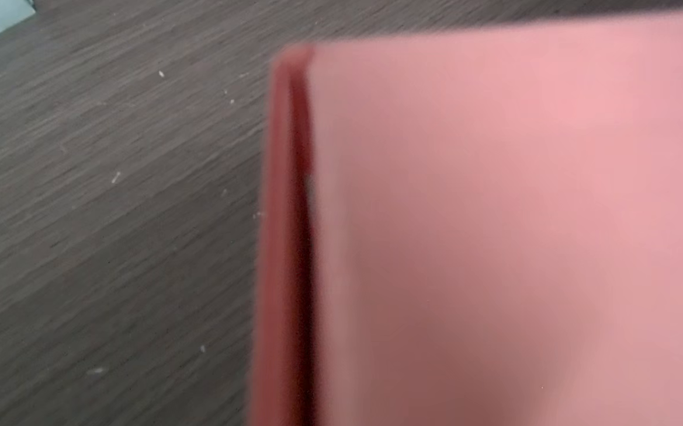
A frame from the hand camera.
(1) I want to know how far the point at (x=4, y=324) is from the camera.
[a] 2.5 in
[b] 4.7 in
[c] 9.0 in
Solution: [b]
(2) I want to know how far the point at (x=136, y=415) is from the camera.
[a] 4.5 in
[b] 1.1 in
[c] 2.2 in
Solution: [a]
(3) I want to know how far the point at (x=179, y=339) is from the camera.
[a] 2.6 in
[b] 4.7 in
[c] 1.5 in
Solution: [b]
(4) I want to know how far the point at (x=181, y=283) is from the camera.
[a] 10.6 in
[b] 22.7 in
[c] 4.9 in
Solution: [c]
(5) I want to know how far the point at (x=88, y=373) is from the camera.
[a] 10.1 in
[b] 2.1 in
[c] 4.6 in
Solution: [c]
